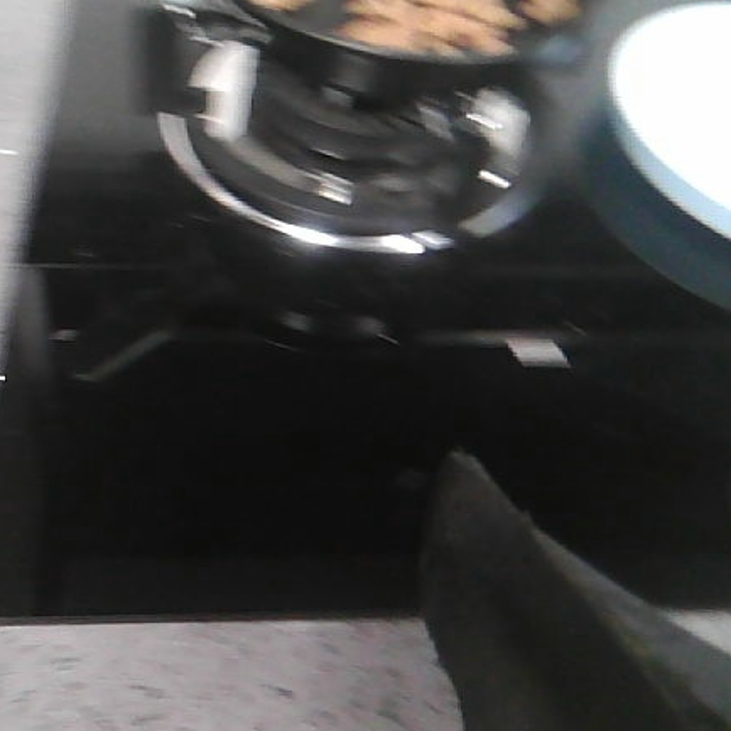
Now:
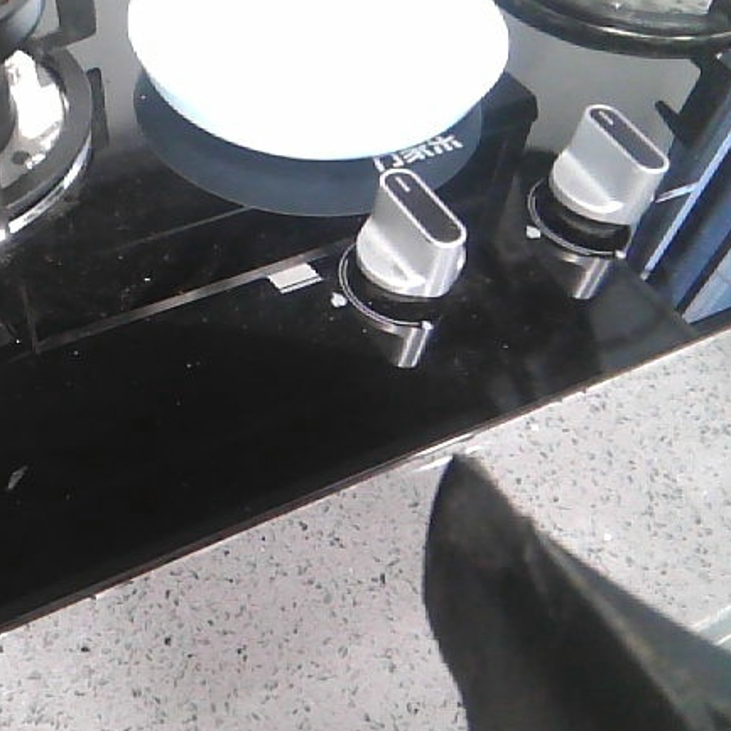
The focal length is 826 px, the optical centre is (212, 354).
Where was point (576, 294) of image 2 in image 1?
out of view
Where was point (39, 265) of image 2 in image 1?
[462, 280]
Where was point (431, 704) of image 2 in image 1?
out of view
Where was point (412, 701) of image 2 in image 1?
out of view
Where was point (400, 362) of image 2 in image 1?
out of view
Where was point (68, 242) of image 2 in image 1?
[494, 266]
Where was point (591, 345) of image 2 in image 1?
out of view
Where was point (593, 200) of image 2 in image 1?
out of view
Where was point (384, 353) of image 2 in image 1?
out of view
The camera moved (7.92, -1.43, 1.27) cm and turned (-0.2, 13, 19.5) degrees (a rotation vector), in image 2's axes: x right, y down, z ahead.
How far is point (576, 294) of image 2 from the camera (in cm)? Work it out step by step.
In image 1: out of view, so can't triangulate
Estimated depth ≈ 33.0 cm
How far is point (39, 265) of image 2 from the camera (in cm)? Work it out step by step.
In image 1: (462, 280)
Lens distortion: small
With the camera's turn undone = (462, 280) rotated by (0.2, -13, -19.5) degrees = (233, 235)
Parallax in x = 233 - 39 = 194 px
Pixels from centre = 233 - 212 = 21 px
Depth = (focal length * move right - pixels from centre * move ahead) / parallax = (826 * 7.92 - 21 * 1.27) / 194 = (6541.92 - 26.67) / 194 = 6515.25 / 194 = 33.6 cm
